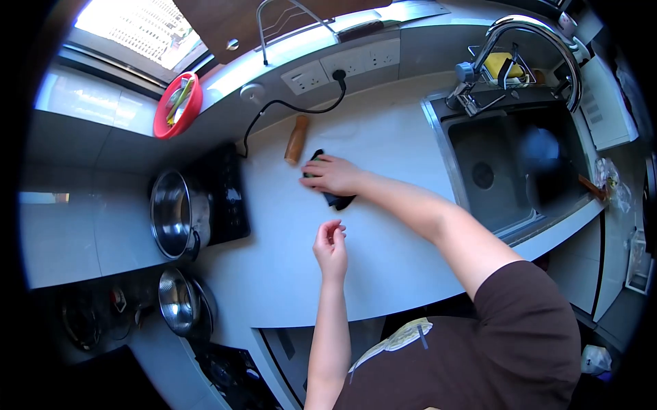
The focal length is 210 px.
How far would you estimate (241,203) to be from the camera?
0.541 metres

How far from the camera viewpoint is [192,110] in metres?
0.342

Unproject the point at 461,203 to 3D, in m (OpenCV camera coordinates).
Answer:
(0.306, -0.009, 0.463)

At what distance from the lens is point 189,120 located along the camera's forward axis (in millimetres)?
355

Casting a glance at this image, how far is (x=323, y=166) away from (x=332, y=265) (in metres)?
0.236

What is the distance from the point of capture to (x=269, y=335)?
70.3 centimetres

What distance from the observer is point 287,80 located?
37.6 centimetres

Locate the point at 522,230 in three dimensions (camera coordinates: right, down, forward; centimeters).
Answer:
(53.5, 6.9, 43.8)

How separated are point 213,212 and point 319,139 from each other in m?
0.359

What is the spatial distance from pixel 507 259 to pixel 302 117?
0.534 meters

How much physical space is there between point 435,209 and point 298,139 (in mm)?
381

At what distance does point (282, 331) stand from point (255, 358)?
0.197m

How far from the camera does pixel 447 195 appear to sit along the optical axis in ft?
1.516

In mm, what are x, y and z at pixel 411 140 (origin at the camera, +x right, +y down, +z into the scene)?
(182, -166, 486)

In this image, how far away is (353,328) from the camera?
6.974 ft

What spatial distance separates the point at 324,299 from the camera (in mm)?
381

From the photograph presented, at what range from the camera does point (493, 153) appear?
22.72 inches
